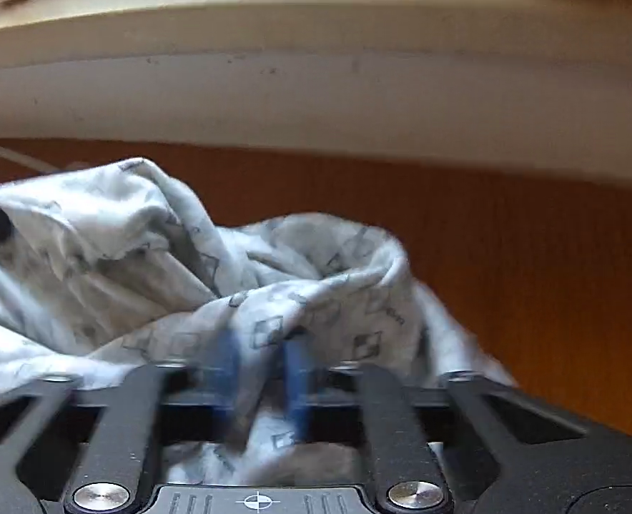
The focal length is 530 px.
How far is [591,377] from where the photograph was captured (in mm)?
200

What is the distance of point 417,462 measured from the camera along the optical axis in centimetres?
6.8

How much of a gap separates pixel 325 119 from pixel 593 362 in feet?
0.638

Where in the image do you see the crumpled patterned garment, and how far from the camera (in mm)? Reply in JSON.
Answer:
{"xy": [106, 279], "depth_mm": 166}

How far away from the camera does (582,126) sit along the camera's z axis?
0.261 m

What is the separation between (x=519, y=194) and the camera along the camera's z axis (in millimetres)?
279

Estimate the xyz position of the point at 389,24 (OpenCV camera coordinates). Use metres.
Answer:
(0.035, -0.104, 0.224)

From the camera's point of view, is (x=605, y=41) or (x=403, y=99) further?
(x=403, y=99)

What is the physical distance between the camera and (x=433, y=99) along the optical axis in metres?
0.277

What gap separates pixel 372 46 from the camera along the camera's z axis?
0.233 metres

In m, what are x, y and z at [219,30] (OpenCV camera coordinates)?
(-0.045, -0.109, 0.239)

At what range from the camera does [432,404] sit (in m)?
0.086

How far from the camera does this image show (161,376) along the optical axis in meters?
0.091

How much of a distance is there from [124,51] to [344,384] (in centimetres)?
22.9

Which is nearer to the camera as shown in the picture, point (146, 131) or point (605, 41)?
point (605, 41)

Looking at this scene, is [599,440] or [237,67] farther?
[237,67]

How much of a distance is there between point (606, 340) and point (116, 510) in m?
0.219

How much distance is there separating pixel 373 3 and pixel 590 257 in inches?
6.33

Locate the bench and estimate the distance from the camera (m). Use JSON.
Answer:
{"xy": [607, 279], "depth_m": 0.234}
